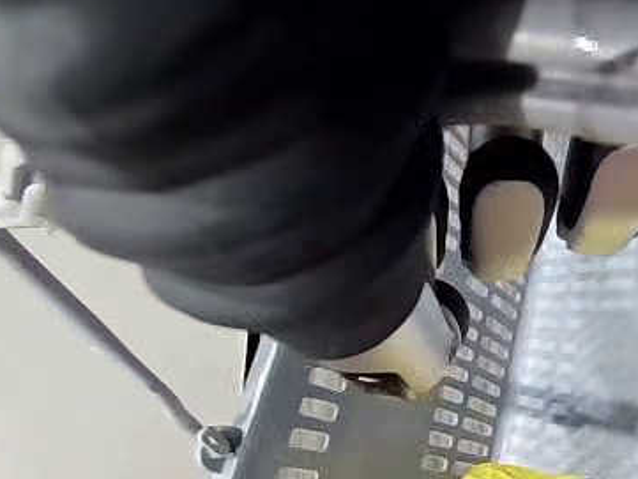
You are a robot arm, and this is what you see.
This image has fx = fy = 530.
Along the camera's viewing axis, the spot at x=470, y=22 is 6 centimeters out.
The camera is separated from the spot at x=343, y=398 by 24 centimeters.
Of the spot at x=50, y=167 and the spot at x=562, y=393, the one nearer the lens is the spot at x=50, y=167.
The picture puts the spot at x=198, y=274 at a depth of 7 centimeters.
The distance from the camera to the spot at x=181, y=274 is 7 centimeters.
